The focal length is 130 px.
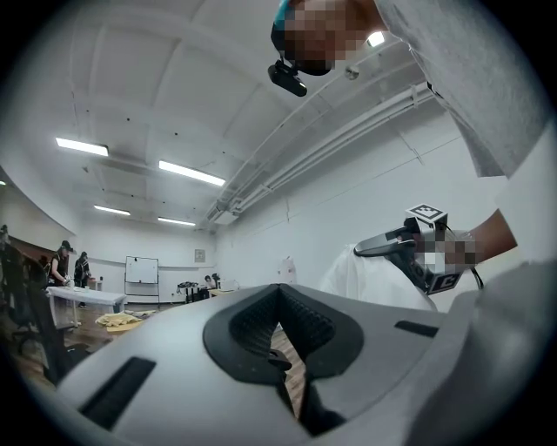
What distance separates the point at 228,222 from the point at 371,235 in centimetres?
417.7

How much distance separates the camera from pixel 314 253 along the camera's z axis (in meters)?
2.33

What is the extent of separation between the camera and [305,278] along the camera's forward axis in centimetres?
236.3

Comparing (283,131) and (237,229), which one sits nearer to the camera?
(283,131)

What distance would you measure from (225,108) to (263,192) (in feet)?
6.13

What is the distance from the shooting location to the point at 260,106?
1954 mm

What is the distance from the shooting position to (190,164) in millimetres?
2698

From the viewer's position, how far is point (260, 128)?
2.37 metres

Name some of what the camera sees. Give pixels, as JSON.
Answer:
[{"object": "clothing", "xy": [366, 273]}]

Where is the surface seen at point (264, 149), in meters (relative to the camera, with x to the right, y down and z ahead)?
(-0.312, -1.699, 2.827)

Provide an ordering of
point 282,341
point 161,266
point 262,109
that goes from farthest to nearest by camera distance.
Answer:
point 161,266, point 262,109, point 282,341

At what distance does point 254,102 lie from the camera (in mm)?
1860

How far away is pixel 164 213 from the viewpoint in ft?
13.05

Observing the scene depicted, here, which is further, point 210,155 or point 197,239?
point 197,239

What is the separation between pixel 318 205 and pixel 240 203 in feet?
6.34

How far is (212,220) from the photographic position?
4223mm

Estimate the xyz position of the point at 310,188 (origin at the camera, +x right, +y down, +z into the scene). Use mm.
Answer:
(689, -706, 2672)

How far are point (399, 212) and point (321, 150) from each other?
1.51 meters
